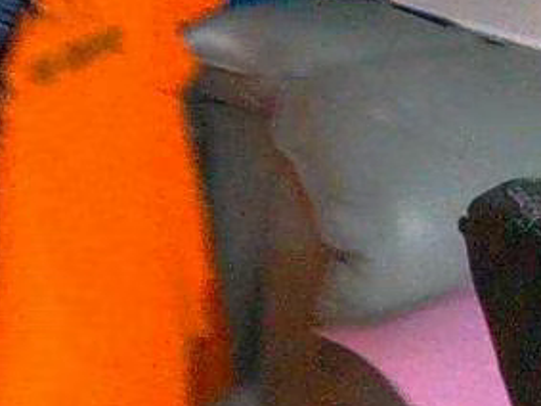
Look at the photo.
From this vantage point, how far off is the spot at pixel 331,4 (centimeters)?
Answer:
85.1
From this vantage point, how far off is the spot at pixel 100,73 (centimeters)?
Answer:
52.6
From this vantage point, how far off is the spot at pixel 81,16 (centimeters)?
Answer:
49.6
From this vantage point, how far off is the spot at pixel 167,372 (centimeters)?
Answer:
68.5
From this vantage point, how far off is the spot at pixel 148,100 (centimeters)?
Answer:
59.8
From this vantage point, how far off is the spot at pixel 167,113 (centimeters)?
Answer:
63.9
